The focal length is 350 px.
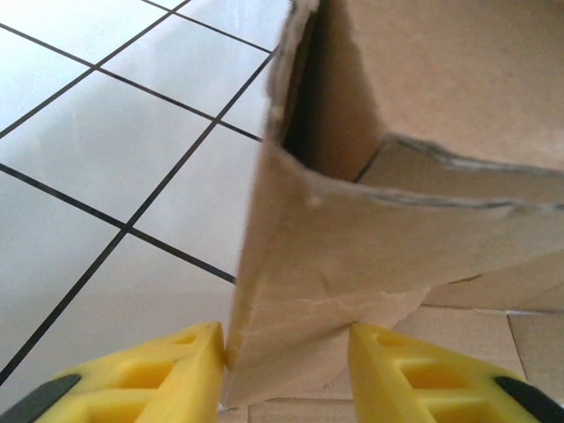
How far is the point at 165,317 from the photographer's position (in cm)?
16.6

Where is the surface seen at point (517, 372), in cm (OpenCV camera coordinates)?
(12.4, 8.3, 18.1)

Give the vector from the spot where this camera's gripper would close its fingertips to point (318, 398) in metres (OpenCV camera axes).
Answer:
(0.016, 0.051, 0.065)

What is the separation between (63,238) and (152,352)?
0.447 feet

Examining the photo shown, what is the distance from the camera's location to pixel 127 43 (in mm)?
275

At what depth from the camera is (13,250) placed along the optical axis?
0.17m

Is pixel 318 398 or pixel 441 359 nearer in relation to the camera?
pixel 441 359

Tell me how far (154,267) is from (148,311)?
0.02 m

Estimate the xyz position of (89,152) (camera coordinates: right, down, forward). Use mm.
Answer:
(-116, -37, 210)

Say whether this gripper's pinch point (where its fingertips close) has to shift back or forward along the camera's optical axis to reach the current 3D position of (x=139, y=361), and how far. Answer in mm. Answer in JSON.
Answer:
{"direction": "back", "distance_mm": 23}

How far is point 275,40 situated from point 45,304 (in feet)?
0.89

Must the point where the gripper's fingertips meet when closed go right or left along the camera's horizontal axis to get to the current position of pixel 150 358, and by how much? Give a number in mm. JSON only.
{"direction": "left", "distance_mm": 28}

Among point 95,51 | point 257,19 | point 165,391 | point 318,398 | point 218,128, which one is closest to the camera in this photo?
point 165,391

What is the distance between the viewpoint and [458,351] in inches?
7.17

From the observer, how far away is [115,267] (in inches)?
6.89

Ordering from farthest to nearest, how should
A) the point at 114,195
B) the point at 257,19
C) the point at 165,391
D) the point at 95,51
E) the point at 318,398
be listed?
the point at 257,19 → the point at 95,51 → the point at 114,195 → the point at 318,398 → the point at 165,391

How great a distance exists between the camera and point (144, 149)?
219 millimetres

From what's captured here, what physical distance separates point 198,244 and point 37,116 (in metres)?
0.14

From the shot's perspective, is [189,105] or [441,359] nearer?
[441,359]

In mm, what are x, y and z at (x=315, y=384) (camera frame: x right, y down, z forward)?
(16, 77, 156)

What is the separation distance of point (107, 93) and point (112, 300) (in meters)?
0.15

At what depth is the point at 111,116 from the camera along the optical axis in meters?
0.23

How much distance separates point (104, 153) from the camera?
0.695 feet

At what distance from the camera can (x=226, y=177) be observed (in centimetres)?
21.9

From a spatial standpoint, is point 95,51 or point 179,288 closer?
point 179,288

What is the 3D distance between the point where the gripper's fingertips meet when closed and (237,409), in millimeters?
79

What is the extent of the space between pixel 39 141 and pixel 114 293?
0.11 m
